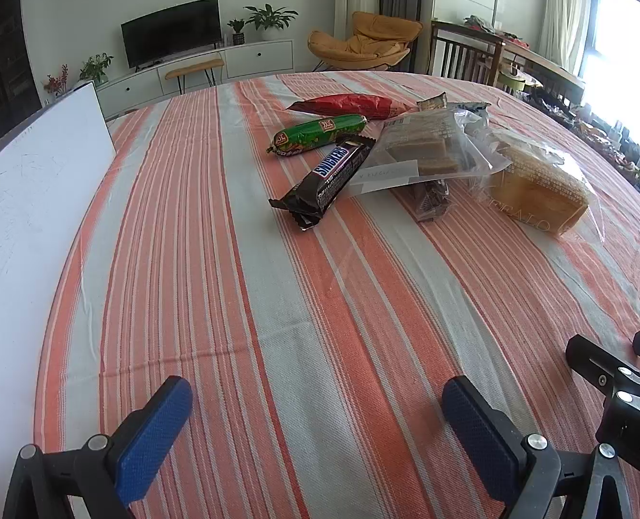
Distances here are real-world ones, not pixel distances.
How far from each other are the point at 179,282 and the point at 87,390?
0.076m

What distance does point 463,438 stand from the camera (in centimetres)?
8.0

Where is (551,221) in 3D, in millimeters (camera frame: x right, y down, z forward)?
(168, -34, 166)

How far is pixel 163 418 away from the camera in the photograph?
0.077 metres

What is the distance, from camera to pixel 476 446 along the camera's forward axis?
0.231ft

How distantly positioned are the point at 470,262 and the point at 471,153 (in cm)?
6.7

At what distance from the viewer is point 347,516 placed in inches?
2.88

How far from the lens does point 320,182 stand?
0.570 ft

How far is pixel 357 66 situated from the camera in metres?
1.603

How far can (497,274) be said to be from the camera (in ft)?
0.493

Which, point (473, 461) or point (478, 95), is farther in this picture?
point (478, 95)

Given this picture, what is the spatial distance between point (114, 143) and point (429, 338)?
41.8cm

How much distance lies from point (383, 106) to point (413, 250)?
0.656ft

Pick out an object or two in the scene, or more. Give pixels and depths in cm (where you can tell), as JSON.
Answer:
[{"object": "striped tablecloth", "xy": [292, 300], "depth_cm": 13.7}, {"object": "bagged loaf", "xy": [537, 190], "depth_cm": 15.7}, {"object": "small dark wrapper", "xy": [431, 200], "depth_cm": 17.0}, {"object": "green sausage stick", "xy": [319, 135], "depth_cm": 23.0}, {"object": "white board", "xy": [15, 233]}, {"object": "red packet", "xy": [350, 105], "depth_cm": 26.9}]

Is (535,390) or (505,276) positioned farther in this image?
(505,276)

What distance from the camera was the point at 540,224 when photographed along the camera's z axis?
17.3 cm

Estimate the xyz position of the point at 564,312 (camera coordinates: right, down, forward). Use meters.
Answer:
(0.149, 0.027, 0.131)

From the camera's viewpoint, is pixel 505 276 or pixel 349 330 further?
pixel 505 276
